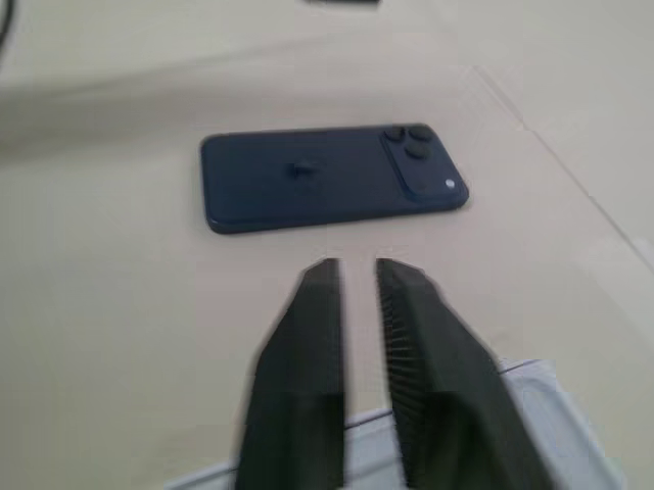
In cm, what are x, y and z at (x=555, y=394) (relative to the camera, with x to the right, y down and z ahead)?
(10.1, 6.5, 17.3)

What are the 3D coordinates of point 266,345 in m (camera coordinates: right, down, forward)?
(-0.010, 0.017, 0.070)

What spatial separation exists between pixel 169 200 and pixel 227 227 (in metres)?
0.04

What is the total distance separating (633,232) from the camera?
241mm

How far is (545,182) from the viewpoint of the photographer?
258mm

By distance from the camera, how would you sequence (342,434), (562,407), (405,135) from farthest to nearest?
(405,135), (562,407), (342,434)

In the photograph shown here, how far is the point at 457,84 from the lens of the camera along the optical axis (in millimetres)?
313

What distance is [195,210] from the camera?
0.21 m

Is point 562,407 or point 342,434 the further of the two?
point 562,407

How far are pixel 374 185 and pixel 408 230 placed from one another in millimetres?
32

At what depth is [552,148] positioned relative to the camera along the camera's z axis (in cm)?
28.0

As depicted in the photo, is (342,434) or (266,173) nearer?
(342,434)

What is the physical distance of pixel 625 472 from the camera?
6.23 inches

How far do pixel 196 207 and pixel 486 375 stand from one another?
184 mm

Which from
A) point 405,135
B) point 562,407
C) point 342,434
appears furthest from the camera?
point 405,135

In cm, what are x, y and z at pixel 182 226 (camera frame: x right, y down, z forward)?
(-7.2, -1.0, 20.8)

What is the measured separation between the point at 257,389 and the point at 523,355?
160mm

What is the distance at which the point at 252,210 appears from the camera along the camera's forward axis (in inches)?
8.18

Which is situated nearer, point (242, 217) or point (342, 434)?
point (342, 434)

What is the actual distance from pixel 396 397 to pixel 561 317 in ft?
0.55

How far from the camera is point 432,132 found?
0.26m

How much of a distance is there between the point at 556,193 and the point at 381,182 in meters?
0.12

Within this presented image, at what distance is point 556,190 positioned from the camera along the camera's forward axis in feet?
0.84
